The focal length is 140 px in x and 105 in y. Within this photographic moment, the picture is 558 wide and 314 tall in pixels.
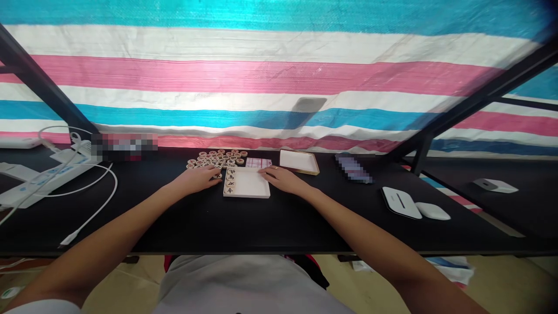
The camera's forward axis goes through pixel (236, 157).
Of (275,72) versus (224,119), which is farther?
(224,119)

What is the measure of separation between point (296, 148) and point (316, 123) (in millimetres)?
137

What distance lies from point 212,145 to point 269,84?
12.57 inches

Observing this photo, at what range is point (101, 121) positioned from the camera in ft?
1.382

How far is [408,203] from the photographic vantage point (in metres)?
0.375

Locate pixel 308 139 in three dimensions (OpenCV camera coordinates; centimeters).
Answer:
(25.4, -8.3, 48.7)

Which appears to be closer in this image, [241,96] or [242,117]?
[241,96]

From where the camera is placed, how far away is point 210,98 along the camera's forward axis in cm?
33.5

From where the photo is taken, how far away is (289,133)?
1.521 ft

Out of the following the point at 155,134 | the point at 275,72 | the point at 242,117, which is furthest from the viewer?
the point at 155,134

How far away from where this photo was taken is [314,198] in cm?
30.2

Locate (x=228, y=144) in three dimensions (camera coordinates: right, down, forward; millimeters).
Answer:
(-33, -68, 532)

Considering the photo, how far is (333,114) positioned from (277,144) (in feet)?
0.660

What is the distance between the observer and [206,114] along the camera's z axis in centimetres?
38.7

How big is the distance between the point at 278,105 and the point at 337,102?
0.176 meters

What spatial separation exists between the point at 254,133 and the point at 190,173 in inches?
10.12

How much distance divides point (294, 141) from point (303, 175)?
0.550 feet

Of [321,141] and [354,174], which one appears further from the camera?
[321,141]

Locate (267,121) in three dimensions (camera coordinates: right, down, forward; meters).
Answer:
(0.089, -0.140, 0.404)

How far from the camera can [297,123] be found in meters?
0.414

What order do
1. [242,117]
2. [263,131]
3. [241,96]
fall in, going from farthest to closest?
[263,131] > [242,117] > [241,96]

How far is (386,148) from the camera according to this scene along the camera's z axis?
0.545m

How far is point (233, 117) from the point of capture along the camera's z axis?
0.399 metres
